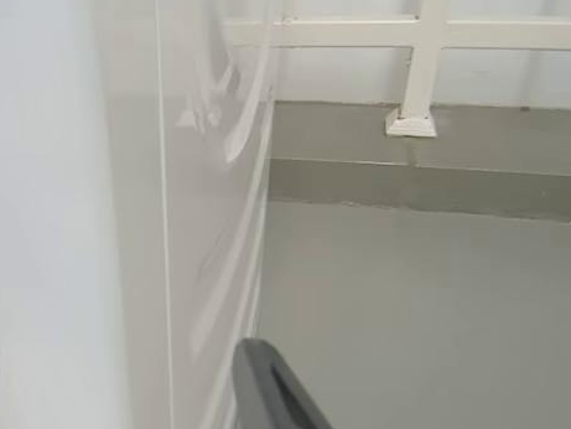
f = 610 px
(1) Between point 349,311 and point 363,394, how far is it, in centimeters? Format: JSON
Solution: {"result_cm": 13}
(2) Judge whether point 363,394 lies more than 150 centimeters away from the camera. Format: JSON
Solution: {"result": false}
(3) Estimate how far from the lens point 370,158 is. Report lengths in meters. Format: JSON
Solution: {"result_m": 0.96}
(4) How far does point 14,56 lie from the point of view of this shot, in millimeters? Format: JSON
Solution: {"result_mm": 136}
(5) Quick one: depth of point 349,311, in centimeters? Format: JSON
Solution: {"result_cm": 76}
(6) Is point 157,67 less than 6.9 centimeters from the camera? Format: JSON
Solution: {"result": false}
